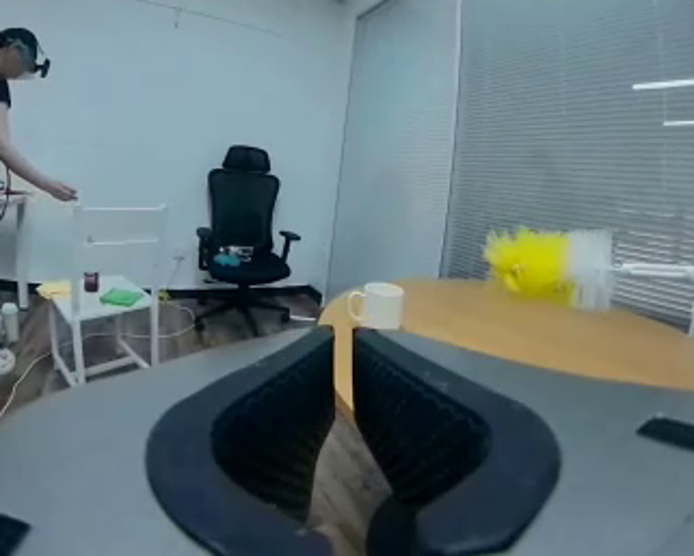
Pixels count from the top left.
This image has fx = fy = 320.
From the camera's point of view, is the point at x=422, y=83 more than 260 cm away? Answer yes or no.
No

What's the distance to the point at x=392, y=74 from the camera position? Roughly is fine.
177 cm

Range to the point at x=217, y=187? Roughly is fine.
208 cm

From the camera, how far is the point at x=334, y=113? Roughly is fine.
235 cm

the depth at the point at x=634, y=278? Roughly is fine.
91 cm

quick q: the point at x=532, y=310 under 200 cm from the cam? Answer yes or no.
Yes

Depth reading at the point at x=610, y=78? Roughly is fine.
82 cm

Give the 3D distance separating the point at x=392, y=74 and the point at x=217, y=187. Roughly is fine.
140 cm

